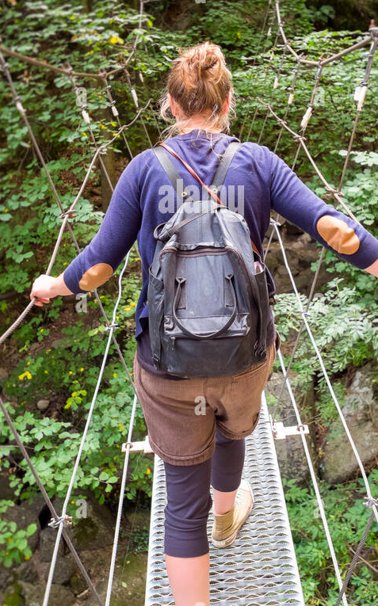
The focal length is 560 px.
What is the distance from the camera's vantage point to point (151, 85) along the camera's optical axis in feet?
8.28

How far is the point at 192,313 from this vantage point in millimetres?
651

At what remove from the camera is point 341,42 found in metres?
2.22

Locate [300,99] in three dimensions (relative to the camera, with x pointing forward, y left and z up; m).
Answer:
(2.42, -0.50, 0.91)

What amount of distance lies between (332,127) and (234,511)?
1848 mm

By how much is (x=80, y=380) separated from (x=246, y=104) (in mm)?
1408

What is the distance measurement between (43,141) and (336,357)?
165 cm

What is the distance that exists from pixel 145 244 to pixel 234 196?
129 millimetres

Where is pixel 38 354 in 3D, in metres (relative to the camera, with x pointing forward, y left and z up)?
(2.55, 0.67, -0.22)

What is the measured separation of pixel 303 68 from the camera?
2.27 meters

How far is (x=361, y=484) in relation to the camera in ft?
7.91

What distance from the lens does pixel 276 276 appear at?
2.90 meters

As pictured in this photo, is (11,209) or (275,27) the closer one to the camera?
(11,209)

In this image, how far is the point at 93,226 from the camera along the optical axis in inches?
87.3

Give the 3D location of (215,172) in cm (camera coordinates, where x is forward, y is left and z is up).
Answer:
(69, -3, 16)

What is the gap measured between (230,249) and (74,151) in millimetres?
2010

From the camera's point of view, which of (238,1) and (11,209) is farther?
(238,1)

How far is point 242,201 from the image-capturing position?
27.0 inches

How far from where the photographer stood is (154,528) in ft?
4.13

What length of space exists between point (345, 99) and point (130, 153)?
1034mm
